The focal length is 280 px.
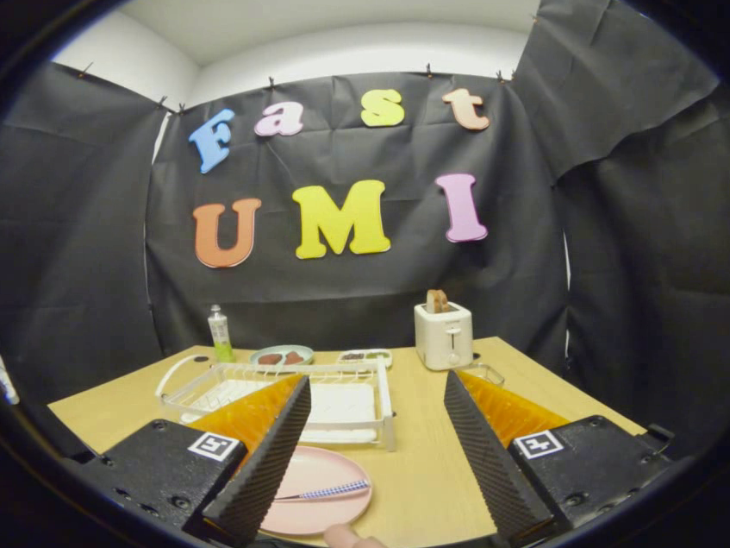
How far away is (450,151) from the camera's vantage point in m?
1.008

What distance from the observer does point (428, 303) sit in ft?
2.634

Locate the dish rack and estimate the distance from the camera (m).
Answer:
[339,393], 0.534 m

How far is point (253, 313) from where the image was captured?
0.987 meters

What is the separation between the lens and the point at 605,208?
629 mm

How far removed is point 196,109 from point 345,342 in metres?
1.501

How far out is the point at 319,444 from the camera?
1.168ft

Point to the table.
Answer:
(424,475)

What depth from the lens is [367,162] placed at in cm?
101.3

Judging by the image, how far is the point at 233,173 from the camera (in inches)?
39.40

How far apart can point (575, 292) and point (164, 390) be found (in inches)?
55.11

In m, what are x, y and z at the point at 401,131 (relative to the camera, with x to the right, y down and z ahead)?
(0.145, -0.684, 1.017)

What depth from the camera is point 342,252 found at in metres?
1.006

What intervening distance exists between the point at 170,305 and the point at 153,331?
6.44 inches

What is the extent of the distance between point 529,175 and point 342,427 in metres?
1.186

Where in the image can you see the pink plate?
(329, 475)

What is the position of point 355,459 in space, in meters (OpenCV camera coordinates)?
(-0.019, 0.308, 0.314)
